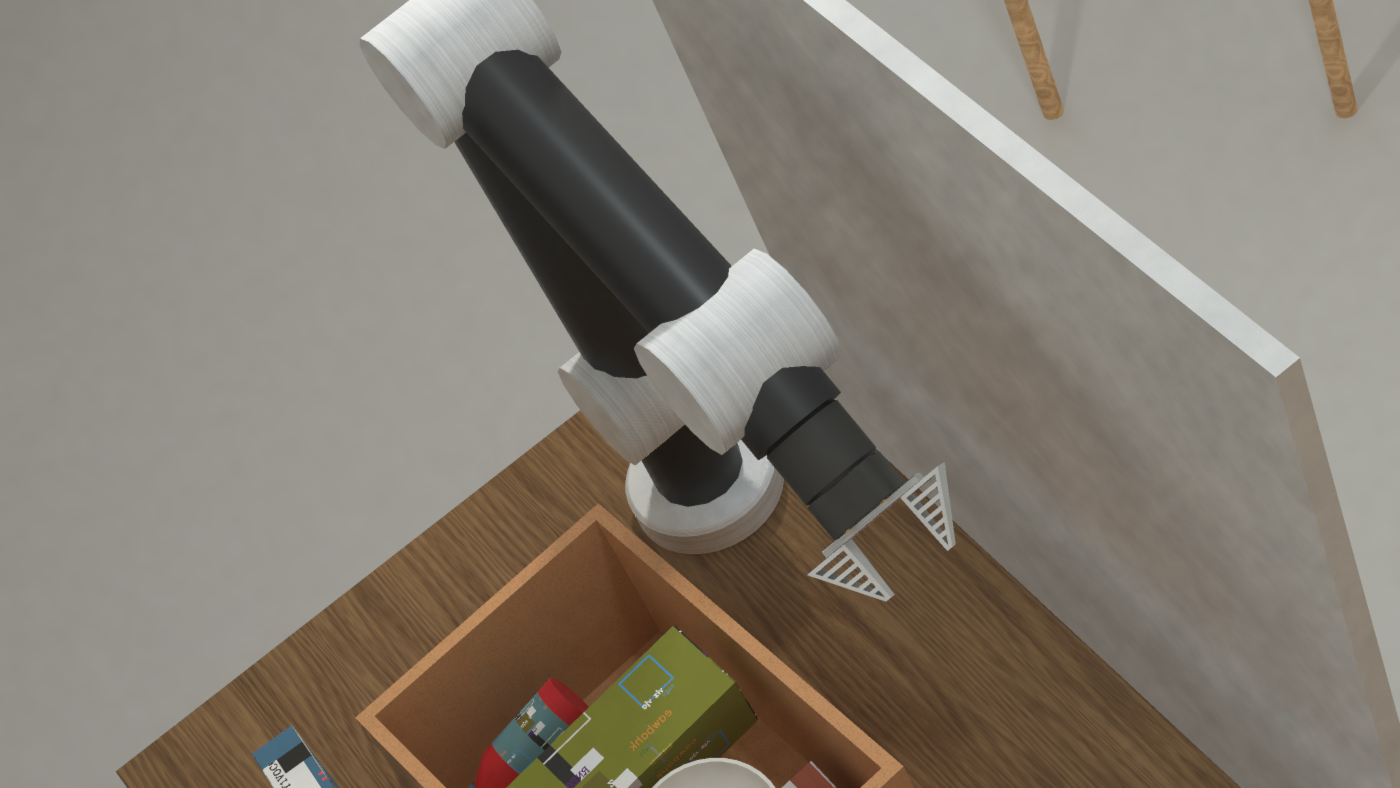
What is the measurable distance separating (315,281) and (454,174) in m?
0.242

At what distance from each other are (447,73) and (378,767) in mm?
669

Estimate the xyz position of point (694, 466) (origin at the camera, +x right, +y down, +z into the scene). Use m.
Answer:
(-0.005, 0.061, 2.748)

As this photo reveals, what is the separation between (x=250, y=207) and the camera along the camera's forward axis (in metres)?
4.592

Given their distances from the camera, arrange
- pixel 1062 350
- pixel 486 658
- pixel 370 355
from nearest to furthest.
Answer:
pixel 1062 350
pixel 486 658
pixel 370 355

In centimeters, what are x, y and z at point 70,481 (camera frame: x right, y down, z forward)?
(-84.2, 11.7, 438.2)

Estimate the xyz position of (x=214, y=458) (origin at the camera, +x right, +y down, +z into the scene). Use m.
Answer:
(-0.641, 0.085, 4.326)

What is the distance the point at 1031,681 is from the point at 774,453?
391 mm

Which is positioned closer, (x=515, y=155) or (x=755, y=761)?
(x=515, y=155)

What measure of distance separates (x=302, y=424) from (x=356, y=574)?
0.907 feet

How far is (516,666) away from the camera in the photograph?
8.748ft

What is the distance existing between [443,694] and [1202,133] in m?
1.823

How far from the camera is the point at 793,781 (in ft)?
8.247

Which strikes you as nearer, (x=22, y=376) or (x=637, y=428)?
(x=637, y=428)

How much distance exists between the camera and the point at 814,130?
2568 millimetres

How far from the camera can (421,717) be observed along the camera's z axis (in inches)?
103.29

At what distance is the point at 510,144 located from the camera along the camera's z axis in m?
2.400

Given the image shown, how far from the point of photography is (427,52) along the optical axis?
7.872 feet

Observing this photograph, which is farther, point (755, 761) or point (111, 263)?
point (111, 263)

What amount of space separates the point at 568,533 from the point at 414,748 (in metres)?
0.213

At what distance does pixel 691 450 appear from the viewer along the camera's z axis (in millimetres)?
2734

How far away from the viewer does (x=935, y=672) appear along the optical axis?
265.6 cm

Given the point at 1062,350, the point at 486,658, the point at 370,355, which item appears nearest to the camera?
the point at 1062,350
